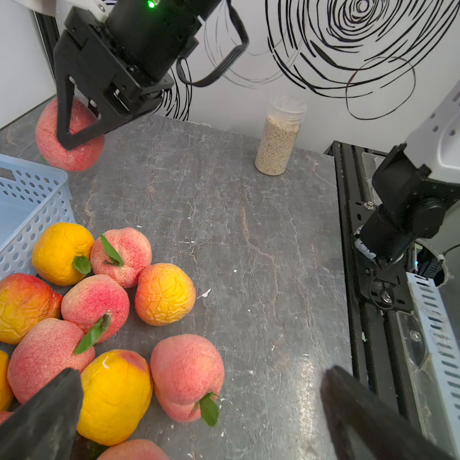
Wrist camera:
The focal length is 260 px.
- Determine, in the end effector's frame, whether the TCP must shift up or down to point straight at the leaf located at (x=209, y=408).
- down
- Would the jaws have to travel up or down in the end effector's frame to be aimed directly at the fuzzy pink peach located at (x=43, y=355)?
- down
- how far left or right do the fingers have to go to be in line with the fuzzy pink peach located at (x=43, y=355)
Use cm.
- left: 13.3 centimetres
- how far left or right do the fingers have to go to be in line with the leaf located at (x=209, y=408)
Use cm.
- right: 0.7 centimetres
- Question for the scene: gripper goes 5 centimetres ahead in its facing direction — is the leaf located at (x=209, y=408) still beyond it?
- yes
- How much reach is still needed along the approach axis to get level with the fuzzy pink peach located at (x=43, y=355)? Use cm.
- 8.9 centimetres
